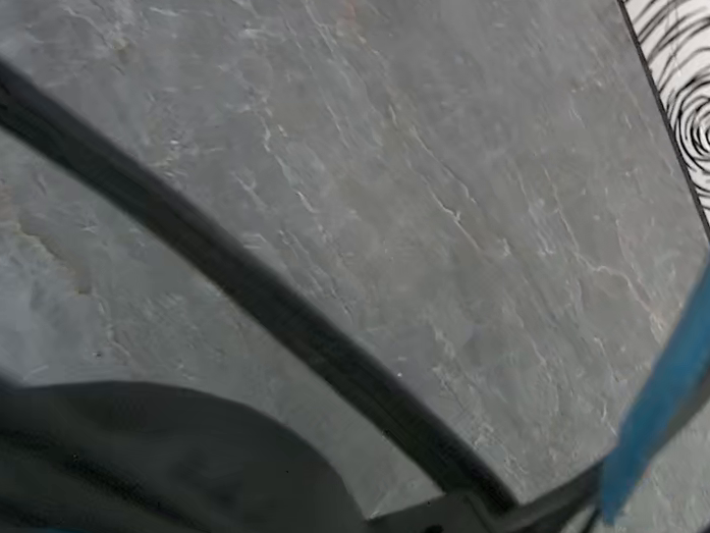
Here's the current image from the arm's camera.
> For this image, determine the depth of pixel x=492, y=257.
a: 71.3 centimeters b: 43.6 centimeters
b: 43.6 centimeters
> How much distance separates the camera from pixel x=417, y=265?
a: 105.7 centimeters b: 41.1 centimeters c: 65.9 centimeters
b: 41.1 centimeters
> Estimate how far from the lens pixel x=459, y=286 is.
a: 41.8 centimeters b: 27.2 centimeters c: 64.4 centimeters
a: 41.8 centimeters
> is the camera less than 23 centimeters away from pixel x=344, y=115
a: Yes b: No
b: No
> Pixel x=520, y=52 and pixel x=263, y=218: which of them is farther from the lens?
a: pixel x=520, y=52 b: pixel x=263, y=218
a: pixel x=520, y=52
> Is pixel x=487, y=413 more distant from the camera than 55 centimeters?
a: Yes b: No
b: No
